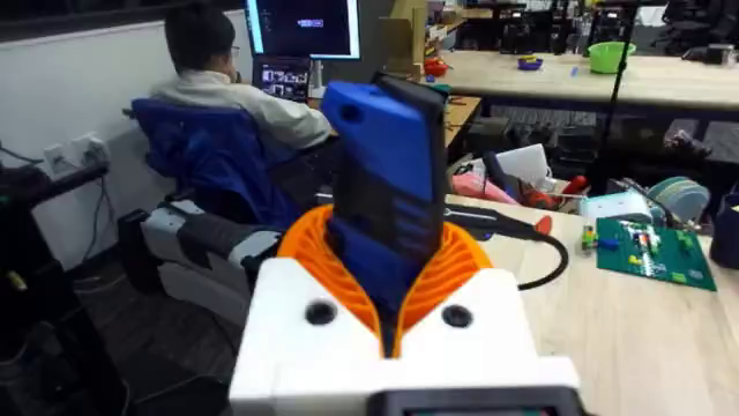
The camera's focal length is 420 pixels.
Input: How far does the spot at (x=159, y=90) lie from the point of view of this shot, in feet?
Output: 5.1 ft
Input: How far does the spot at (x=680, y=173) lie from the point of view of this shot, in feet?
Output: 6.0 ft
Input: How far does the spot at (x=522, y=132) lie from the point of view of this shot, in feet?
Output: 9.3 ft
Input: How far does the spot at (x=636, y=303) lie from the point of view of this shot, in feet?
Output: 2.0 ft
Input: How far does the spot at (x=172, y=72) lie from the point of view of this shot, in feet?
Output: 7.8 ft
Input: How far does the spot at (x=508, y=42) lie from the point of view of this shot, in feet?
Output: 8.7 ft
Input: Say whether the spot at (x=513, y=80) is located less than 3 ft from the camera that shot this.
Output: No
